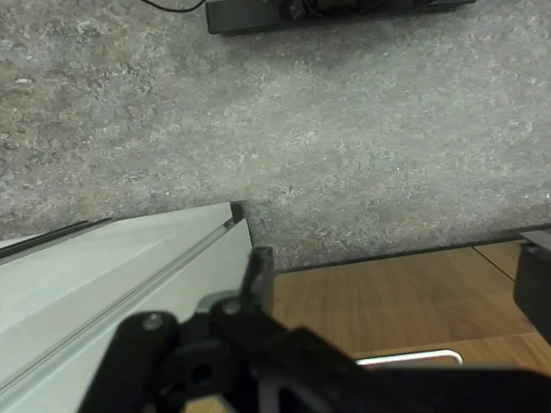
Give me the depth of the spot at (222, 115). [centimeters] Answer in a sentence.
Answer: The camera is 116.9 centimeters from the spot at (222, 115).
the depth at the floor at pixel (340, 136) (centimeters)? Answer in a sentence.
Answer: That's 110.6 centimeters.
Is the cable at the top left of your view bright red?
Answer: No, the cable at the top left is black.
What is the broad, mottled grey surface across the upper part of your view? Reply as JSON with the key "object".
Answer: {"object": "floor"}
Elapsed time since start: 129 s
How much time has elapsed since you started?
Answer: 129 seconds
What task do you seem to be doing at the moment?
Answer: No clear task can be made out, as my gripper is just positioned above some furniture and the floor.
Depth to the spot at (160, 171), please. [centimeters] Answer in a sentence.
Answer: The spot at (160, 171) sits about 122.8 centimeters away.
